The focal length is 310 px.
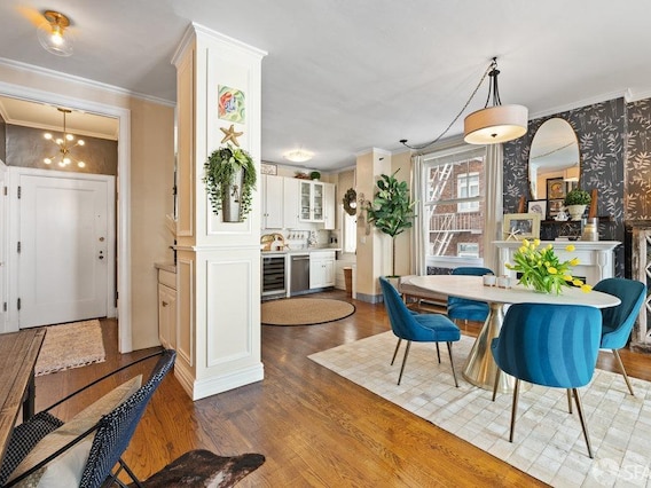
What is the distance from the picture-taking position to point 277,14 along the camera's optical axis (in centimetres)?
212

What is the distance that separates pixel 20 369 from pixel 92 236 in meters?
4.09

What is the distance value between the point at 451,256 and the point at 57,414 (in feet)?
15.6

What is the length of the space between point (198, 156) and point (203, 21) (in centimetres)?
91

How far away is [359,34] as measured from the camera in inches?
91.4

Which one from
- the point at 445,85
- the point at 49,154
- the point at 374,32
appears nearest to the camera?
the point at 374,32

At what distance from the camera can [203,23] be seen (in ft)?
7.30

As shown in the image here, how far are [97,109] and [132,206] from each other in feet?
3.12

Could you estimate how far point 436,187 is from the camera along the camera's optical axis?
515cm

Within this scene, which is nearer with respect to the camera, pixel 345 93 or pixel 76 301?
pixel 345 93

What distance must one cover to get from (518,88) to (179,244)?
359 centimetres

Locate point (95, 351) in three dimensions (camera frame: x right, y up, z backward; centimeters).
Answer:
(-230, -108, -327)

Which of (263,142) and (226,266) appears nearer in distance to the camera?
(226,266)

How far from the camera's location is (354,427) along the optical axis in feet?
6.39

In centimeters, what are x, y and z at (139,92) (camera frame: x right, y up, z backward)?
(-187, 153, -325)

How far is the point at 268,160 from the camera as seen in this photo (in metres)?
6.33

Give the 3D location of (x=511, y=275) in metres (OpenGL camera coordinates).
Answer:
(2.34, -0.40, -3.84)

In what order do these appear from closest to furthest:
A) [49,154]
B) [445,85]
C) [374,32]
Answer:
[374,32] < [445,85] < [49,154]

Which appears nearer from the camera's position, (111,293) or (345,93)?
(345,93)

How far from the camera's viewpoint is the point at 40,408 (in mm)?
2258

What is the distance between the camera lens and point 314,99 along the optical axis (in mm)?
3460

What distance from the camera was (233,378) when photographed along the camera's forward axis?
2.47m

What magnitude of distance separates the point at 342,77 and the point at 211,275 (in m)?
2.15
